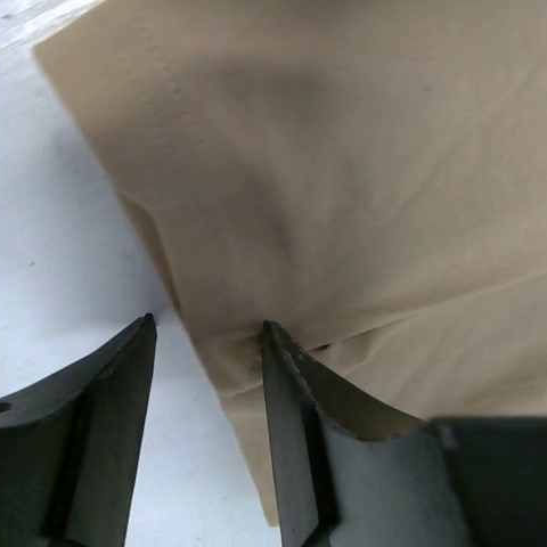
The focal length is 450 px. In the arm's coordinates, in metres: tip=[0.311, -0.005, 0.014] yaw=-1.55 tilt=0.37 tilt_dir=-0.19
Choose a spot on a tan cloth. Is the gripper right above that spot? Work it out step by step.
Tan cloth: at (375, 171)
Going straight down, the gripper lands at: (206, 317)
Error right in the image ≈ 0.051 m
Error up in the image ≈ 0.051 m
Image right, in the arm's axes = (cos(yaw), sin(yaw)) = (cos(-1.55), sin(-1.55)) = (0.021, -1.000)
Image up, in the arm's axes = (-sin(yaw), cos(yaw)) = (1.000, 0.021)
Move = error right × image right + error up × image up = 0.051 × (0.021, -1.000) + 0.051 × (1.000, 0.021) = (0.052, -0.050) m
New position = tip + move = (0.311, -0.005) + (0.052, -0.050) = (0.363, -0.055) m
Distance to move = √(0.052² + (-0.050)²) = 0.072 m
Lined up (within 0.02 m)? 0.072 ≥ 0.02, so no
